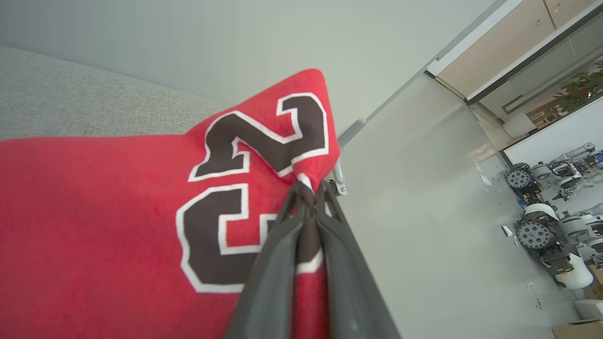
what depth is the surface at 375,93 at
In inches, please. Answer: 27.6 inches
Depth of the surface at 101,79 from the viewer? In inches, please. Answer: 8.4 inches
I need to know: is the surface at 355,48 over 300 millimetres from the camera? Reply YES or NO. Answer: YES
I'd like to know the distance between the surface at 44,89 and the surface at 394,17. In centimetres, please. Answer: 59.4 centimetres
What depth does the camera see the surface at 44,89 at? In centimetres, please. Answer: 17.7 centimetres
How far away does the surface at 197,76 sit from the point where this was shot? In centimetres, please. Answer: 50.1 centimetres
